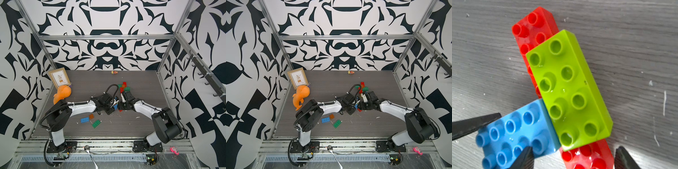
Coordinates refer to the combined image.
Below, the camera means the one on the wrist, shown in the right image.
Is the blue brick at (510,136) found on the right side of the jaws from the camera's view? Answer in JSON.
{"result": false}
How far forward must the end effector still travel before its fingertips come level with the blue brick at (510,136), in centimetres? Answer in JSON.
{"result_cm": 1.1}
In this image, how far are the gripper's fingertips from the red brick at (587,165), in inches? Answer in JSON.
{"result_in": 0.7}
